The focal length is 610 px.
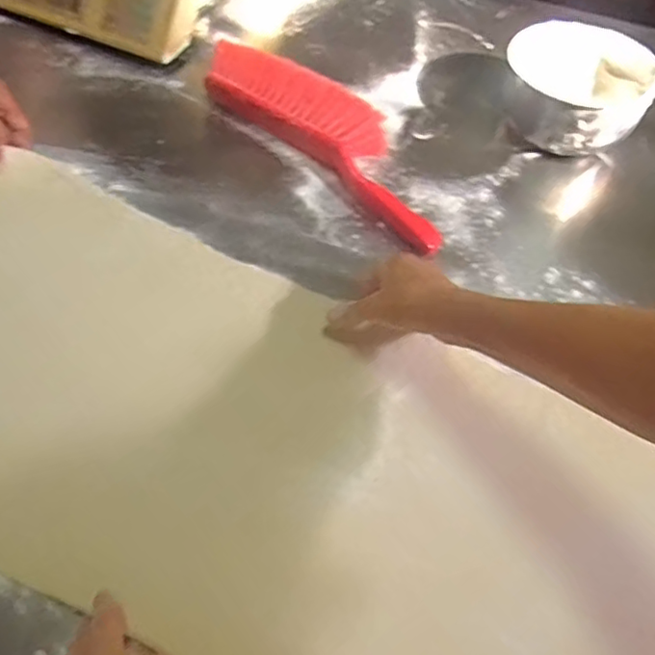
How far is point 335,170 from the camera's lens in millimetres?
703

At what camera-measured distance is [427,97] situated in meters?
0.819

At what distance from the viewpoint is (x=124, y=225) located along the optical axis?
0.642 meters

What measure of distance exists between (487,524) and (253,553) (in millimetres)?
181

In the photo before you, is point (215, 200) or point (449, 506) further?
point (215, 200)

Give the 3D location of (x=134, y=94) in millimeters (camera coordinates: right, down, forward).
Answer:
(-250, -301, 797)

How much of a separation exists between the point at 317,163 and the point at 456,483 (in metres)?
0.403

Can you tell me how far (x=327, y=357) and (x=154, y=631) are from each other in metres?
0.251

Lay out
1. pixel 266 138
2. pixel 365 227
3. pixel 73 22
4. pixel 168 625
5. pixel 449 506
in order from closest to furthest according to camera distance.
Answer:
pixel 168 625
pixel 449 506
pixel 365 227
pixel 266 138
pixel 73 22

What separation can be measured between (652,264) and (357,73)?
0.452m

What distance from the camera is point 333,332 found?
1.806 ft

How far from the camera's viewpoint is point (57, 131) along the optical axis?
29.78 inches

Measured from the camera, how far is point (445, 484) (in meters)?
0.487

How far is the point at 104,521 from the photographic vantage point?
1.552 ft

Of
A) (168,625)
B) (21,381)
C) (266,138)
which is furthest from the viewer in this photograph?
(266,138)

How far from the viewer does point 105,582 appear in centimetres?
44.4

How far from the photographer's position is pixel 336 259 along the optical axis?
0.630m

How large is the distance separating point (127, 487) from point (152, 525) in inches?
1.50

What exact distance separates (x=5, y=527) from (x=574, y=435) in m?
0.449

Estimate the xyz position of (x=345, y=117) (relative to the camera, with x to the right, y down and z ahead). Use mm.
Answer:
(20, -239, 698)

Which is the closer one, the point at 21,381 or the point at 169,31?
the point at 21,381

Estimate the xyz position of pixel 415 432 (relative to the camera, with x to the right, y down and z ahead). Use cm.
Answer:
(7.3, 8.6, 50.7)

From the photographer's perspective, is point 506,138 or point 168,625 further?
point 506,138
